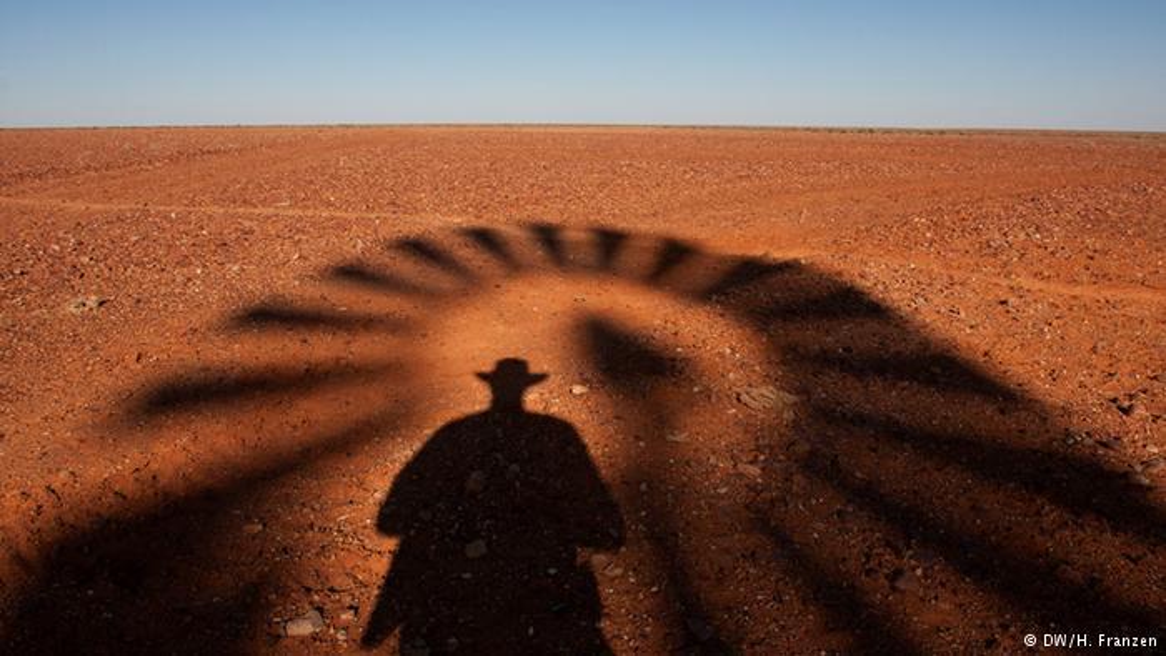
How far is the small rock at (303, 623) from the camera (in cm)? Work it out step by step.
Edge pixels: (283, 633), (322, 616)
Actual span ~ 20.3 cm
Apparent span = sqrt((322 - 283)**2 + (633 - 616)**2) = 43 px
Focal length ~ 720 px
Distance from the camera = focal length * actual span / apparent span = 720 * 20.3 / 43 = 339.9 cm
